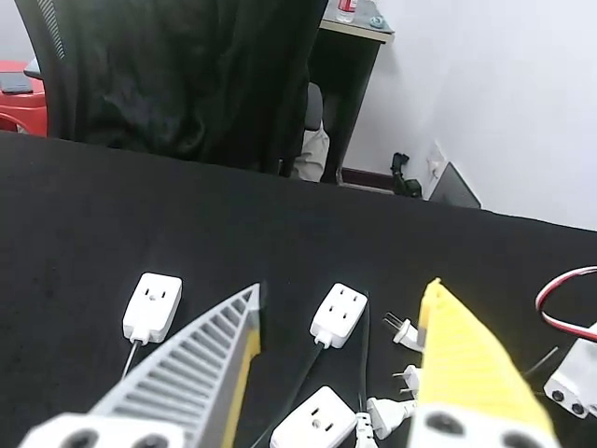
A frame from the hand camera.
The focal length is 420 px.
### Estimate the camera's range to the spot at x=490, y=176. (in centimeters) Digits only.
108

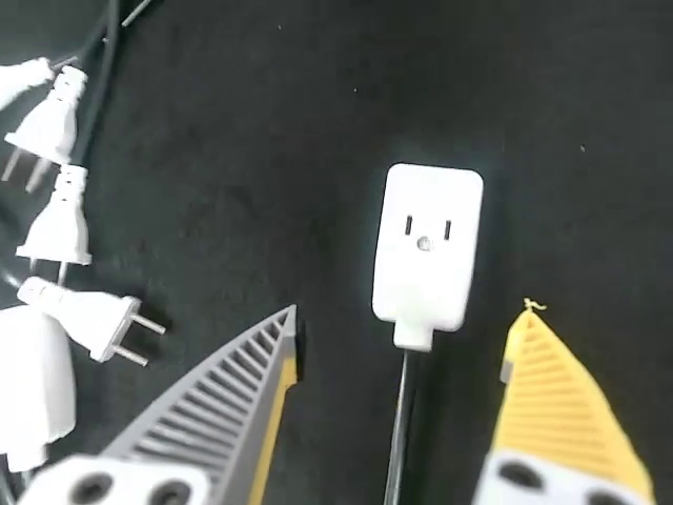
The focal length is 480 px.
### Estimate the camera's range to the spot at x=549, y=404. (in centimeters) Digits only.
9

